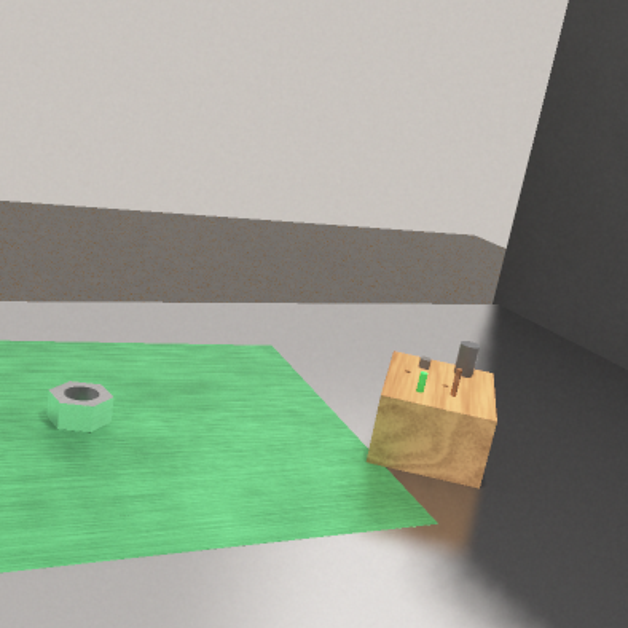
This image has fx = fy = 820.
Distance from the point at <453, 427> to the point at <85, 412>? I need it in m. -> 0.26
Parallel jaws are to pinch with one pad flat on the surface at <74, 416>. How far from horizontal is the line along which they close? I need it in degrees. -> 0
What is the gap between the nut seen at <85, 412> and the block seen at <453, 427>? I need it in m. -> 0.19
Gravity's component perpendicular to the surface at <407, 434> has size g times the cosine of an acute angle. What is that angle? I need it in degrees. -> 90
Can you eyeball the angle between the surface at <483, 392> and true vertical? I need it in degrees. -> 90
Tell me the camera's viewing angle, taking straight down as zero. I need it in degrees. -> 73
